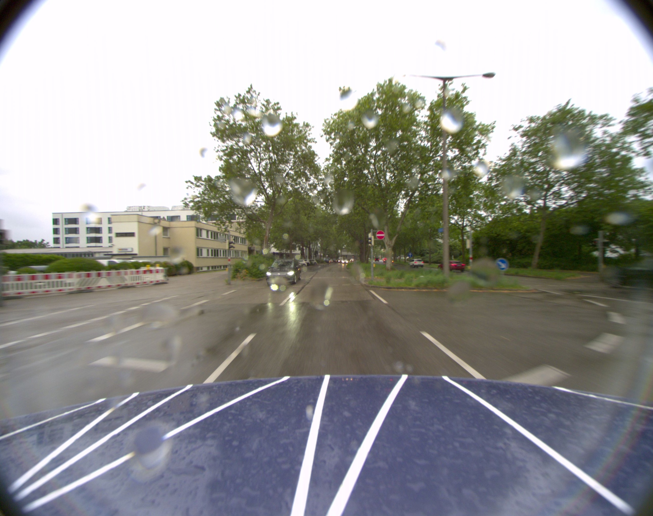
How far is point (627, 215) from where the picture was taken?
1594 cm

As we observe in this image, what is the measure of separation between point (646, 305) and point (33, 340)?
17.9 metres

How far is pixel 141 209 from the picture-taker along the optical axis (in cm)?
7747

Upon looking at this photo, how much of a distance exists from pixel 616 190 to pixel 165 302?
28.1 metres

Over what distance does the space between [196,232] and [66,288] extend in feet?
64.9

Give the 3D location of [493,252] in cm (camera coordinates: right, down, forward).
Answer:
(2568, -133, 3544)

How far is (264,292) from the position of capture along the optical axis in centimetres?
1201

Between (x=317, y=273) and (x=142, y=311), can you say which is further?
(x=317, y=273)

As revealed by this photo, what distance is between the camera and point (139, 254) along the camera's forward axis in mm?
27025

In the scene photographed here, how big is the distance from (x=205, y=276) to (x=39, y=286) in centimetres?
1045

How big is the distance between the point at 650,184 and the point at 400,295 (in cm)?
2058

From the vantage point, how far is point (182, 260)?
26350mm

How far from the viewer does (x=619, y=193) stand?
15.5m

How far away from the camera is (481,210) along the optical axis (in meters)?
31.0

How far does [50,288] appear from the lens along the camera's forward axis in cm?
1302

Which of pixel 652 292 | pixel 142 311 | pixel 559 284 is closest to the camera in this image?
pixel 142 311

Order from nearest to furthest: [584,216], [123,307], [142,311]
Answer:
[142,311]
[123,307]
[584,216]

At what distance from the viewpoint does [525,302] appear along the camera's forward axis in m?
8.30

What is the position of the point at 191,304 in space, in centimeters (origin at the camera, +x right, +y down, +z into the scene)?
(-534, 175, 902)

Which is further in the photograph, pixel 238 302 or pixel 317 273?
pixel 317 273

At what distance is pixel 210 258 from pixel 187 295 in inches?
1039

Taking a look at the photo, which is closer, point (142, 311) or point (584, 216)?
point (142, 311)

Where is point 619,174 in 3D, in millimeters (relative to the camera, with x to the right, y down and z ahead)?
(20791, -6135, 16356)
